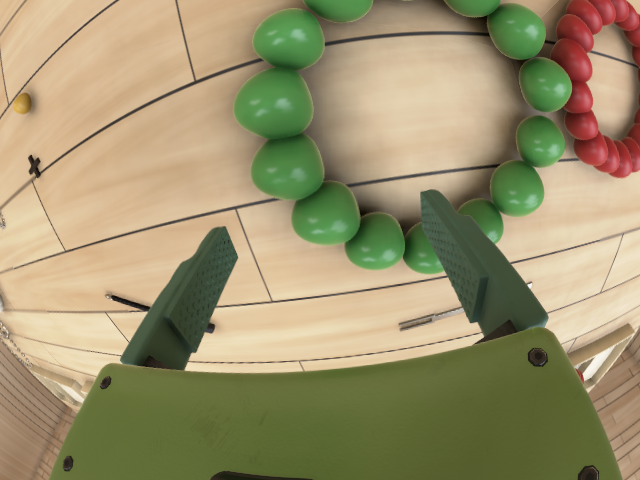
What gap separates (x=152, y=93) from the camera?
145mm

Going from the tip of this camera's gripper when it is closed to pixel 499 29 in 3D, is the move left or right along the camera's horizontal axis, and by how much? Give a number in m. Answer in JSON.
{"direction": "right", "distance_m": 0.094}

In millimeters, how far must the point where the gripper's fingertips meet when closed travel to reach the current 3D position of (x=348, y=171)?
47

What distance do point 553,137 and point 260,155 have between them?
0.171 m

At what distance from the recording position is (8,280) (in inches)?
10.57

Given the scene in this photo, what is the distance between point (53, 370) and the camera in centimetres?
44.6

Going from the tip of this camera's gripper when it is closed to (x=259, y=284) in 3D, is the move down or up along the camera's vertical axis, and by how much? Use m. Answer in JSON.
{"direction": "down", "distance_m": 0.044}

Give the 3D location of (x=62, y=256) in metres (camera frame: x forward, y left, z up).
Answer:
(0.224, 0.297, -0.019)

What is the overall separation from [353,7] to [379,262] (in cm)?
13.9

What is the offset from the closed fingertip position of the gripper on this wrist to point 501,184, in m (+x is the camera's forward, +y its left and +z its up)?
(-0.003, -0.109, 0.027)

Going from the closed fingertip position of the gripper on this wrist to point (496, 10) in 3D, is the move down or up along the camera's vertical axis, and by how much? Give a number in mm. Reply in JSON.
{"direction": "up", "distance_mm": 118}

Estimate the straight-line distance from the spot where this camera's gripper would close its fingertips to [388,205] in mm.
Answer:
60

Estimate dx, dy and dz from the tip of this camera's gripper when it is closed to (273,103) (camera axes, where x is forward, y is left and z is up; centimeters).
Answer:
(-3.1, 2.3, 5.5)

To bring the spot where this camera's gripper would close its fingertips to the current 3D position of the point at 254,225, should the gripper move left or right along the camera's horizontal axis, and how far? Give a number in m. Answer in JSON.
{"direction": "left", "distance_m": 0.048}

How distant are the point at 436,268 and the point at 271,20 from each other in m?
0.165

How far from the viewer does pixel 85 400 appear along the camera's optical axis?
44 millimetres

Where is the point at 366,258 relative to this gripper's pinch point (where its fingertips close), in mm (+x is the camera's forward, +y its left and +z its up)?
(15, -26, -18)

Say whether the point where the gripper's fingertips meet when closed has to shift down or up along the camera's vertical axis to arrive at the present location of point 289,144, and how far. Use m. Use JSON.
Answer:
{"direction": "up", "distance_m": 0.041}

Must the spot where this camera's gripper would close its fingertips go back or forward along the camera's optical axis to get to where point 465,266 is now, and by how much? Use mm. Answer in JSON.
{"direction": "back", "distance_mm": 61}

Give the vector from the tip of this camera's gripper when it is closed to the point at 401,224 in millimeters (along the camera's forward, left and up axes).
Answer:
(44, -56, 4)
